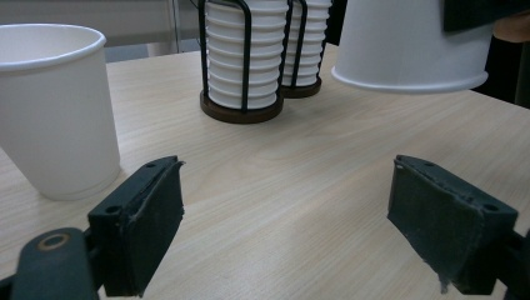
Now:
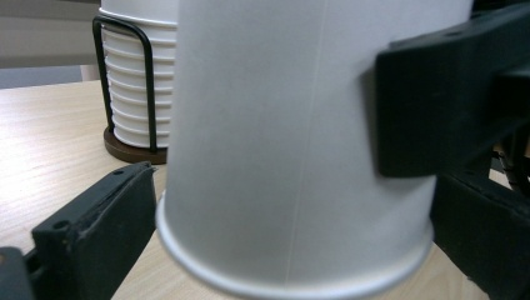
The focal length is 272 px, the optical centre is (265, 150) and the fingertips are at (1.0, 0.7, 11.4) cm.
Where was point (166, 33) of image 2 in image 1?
[262, 2]
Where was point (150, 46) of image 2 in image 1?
[250, 15]
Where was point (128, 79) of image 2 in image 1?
[227, 46]
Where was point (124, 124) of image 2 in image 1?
[220, 87]
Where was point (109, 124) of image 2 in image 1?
[204, 88]
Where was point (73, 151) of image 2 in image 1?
[176, 112]
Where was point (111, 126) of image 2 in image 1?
[205, 91]
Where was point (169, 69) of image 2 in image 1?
[264, 36]
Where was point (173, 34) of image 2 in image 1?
[268, 3]
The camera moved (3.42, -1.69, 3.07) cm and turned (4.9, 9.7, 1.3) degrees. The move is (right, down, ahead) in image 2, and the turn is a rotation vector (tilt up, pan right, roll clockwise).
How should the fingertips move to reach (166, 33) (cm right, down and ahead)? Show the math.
Same point in image 1: (262, 2)
Lens distortion: small
Corrected for the turn = (262, 2) rotated by (-4.9, -9.7, -1.3) degrees = (213, 29)
Shift in x = 213 - 166 = 47 px
Pixels from centre = 213 - 265 = -52 px
Depth = (focal length · move right - pixels from centre · move ahead) / shift = (272 · 3.42 - (-52) · 3.07) / 47 = (930.24 - (-159.64)) / 47 = 1089.88 / 47 = 23.2 cm
Right of the camera = (x - centre x) · depth / focal length = (166 - 265) · 23.2 / 272 = -8.4 cm
Down from the camera = (y - centre y) · depth / focal length = (33 - 150) · 23.2 / 272 = -10.0 cm
Offset = (right, down, depth) - fingertips = (-8.4, -10.0, 23.2) - (1.0, 0.7, 11.4) = (-9.4, -10.7, 11.8) cm
Between the fingers? no
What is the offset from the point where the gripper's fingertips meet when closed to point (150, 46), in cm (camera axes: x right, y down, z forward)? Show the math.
Same point in image 1: (250, 15)
Lens distortion: small
Corrected for the turn = (250, 15) rotated by (-4.9, -9.7, -1.3) degrees = (202, 41)
Shift in x = 202 - 150 = 52 px
Pixels from centre = 202 - 265 = -63 px
Depth = (focal length · move right - pixels from centre · move ahead) / shift = (272 · 3.42 - (-63) · 3.07) / 52 = (930.24 - (-193.41)) / 52 = 1123.65 / 52 = 21.6 cm
Right of the camera = (x - centre x) · depth / focal length = (150 - 265) · 21.6 / 272 = -9.1 cm
Down from the camera = (y - centre y) · depth / focal length = (46 - 150) · 21.6 / 272 = -8.3 cm
Offset = (right, down, depth) - fingertips = (-9.1, -8.3, 21.6) - (1.0, 0.7, 11.4) = (-10.1, -9.0, 10.2) cm
Between the fingers? no
